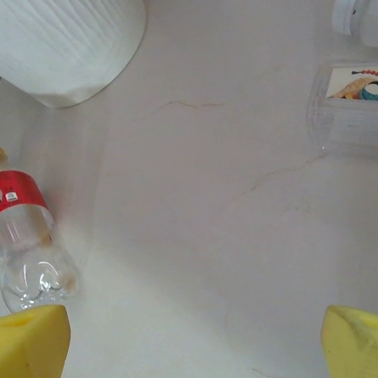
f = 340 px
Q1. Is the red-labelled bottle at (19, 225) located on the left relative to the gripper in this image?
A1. Yes.

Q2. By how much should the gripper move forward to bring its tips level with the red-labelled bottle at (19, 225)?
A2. 223 millimeters more.

